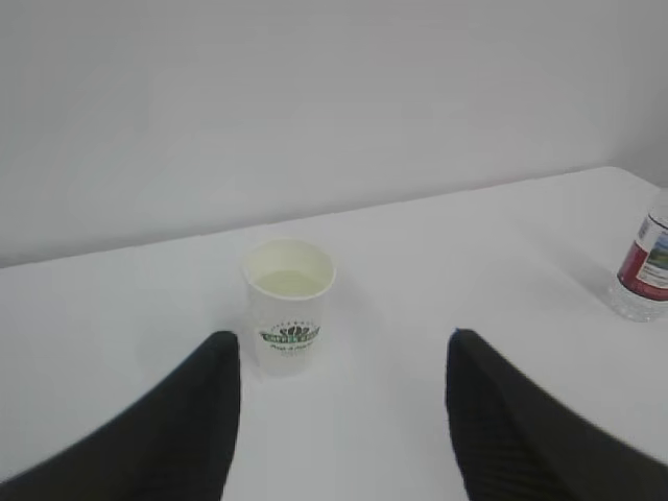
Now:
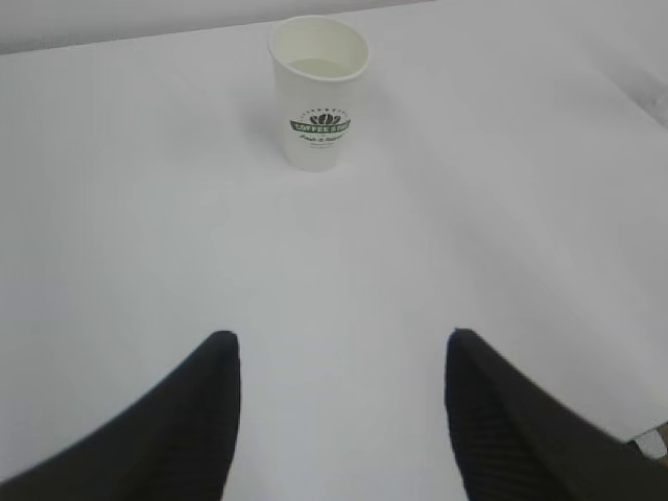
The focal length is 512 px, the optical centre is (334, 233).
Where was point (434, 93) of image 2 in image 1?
[401, 289]
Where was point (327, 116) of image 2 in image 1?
[296, 328]
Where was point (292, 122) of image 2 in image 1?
[263, 334]
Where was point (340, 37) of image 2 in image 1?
[308, 253]
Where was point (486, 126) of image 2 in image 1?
[452, 321]
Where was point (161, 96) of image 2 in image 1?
[139, 304]
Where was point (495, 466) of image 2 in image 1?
on the gripper
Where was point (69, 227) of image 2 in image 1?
[30, 454]
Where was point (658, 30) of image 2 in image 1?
[599, 222]
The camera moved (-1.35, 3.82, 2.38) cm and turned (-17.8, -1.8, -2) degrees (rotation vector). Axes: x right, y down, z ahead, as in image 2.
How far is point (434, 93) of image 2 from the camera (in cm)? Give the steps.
In image 1: (401, 289)
Lens distortion: small
Without the rotation = (401, 289) rotated by (17.8, 1.8, 2) degrees = (419, 131)
Disparity in y = 131 − 93 = 38 px
Pixels from centre = 131 − 233 = -102 px
Depth = (focal length × move down − pixels from centre × move ahead) / disparity = (512 × 3.82 − (-102) × 2.38) / 38 = (1955.84 − (-242.76)) / 38 = 2198.6 / 38 = 57.9 cm
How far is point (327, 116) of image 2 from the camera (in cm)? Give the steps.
In image 1: (296, 328)
Lens distortion: small
Without the rotation = (296, 328) rotated by (17.8, 1.8, 2) degrees = (312, 166)
Disparity in y = 166 − 116 = 50 px
Pixels from centre = 166 − 233 = -67 px
Depth = (focal length × move down − pixels from centre × move ahead) / disparity = (512 × 3.82 − (-67) × 2.38) / 50 = (1955.84 − (-159.46)) / 50 = 2115.3 / 50 = 42.3 cm
